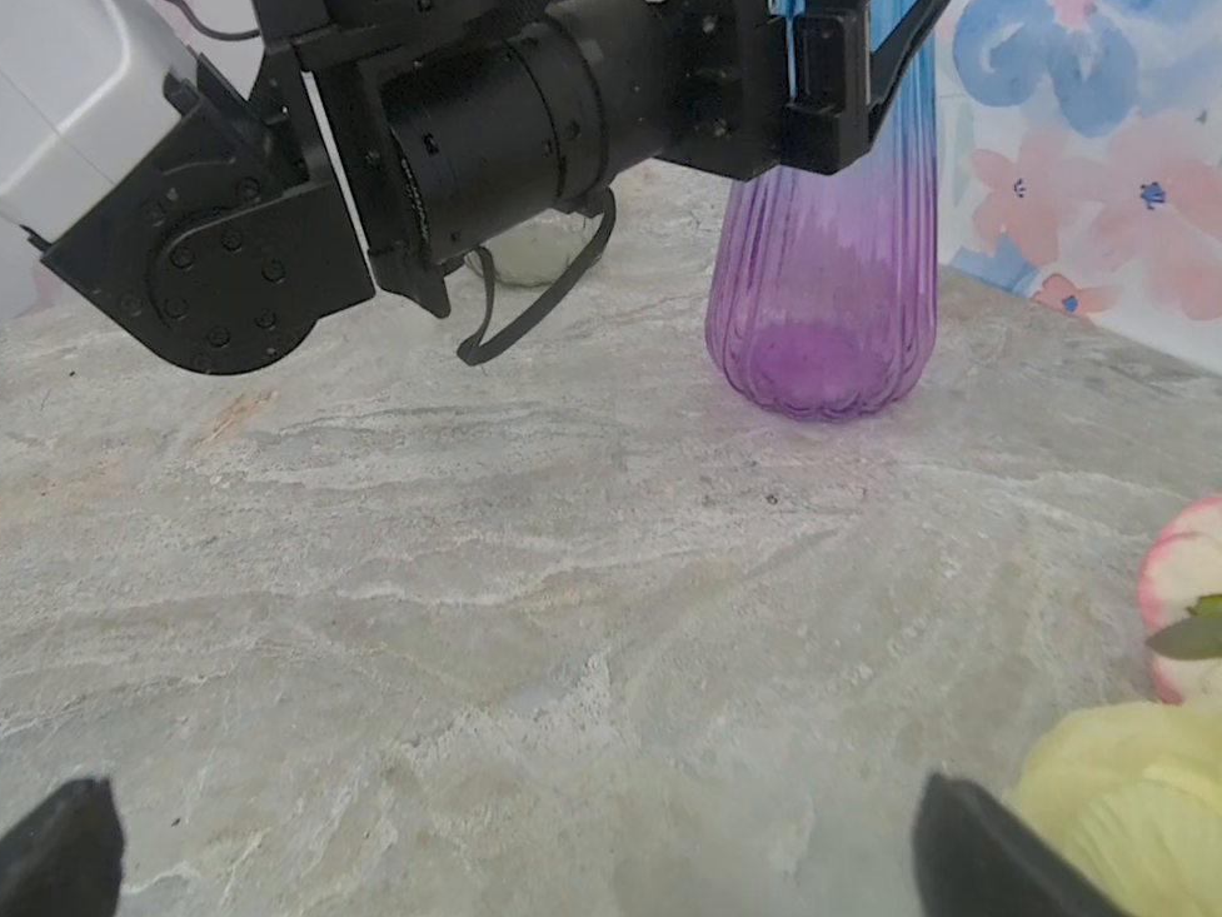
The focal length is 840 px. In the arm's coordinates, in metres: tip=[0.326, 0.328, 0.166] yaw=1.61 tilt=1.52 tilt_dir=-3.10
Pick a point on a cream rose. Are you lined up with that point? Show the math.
Cream rose: pixel (1188, 847)
Spot straight below the gripper: below the image
Error right in the image ~ 0.151 m
Error up in the image ~ 0.057 m
Image right, in the arm's axes = (cos(yaw), sin(yaw)) = (cos(1.61), sin(1.61)) = (-0.039, 0.999)
Image up, in the arm's axes = (-sin(yaw), cos(yaw)) = (-0.999, -0.039)
Move = error right * image right + error up * image up = 0.151 * (-0.039, 0.999) + 0.057 * (-0.999, -0.039) = (-0.063, 0.149) m
Target = tip + move = (0.326, 0.328) + (-0.063, 0.149) = (0.263, 0.477) m
Distance to move = sqrt((-0.063)**2 + 0.149**2) = 0.162 m
Lined up (within 0.02 m)? 0.162 >= 0.02, so no
